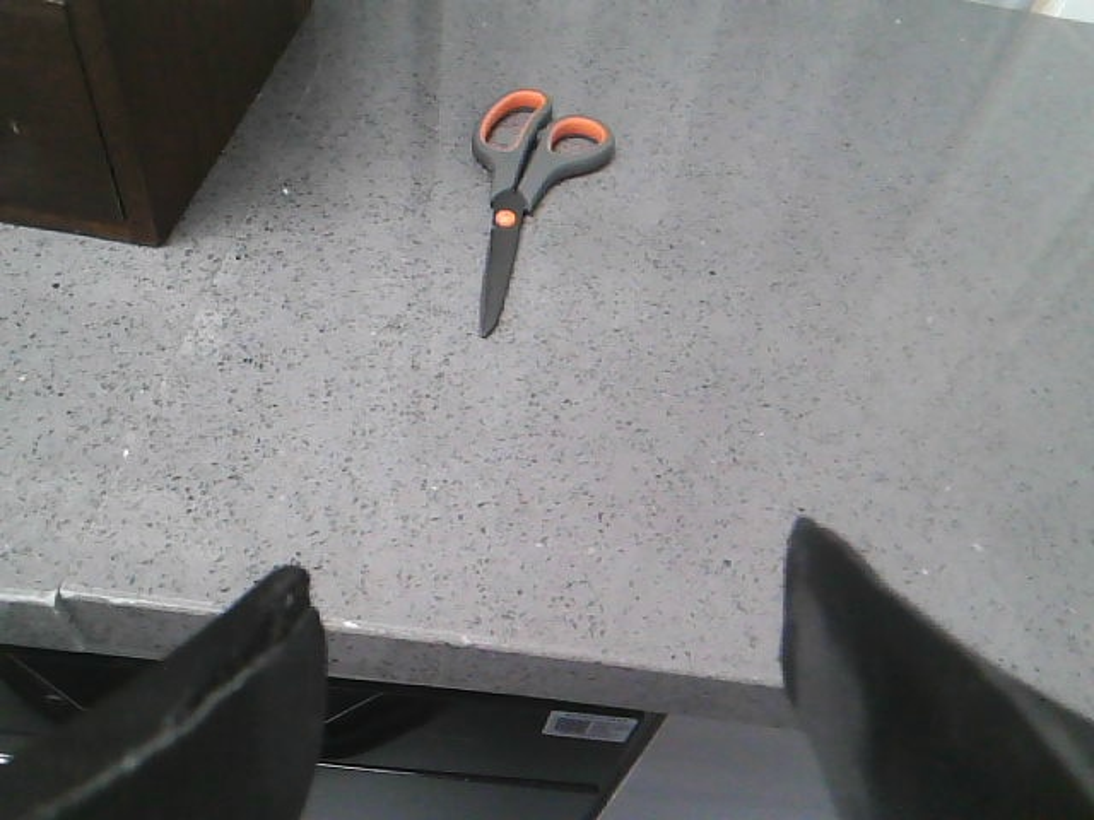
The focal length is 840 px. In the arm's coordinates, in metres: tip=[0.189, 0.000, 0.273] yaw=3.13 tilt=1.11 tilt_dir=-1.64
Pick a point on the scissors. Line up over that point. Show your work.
Scissors: at (522, 176)
Where the gripper would land: below the picture
Error right in the picture ≈ 0.002 m
Error up in the picture ≈ 0.340 m
Picture right, in the arm's axes = (cos(yaw), sin(yaw)) = (cos(3.13), sin(3.13)) = (-1.000, 0.012)
Picture up, in the arm's axes = (-sin(yaw), cos(yaw)) = (-0.012, -1.000)
Move = error right × picture right + error up × picture up = 0.002 × (-1.000, 0.012) + 0.340 × (-0.012, -1.000) = (-0.006, -0.340) m
Target = tip + move = (0.189, 0.000) + (-0.006, -0.340) = (0.183, -0.340) m
Length of the move = √((-0.006)² + (-0.340)²) = 0.340 m
Lined up already (within 0.02 m)? 0.340 ≥ 0.02, so no
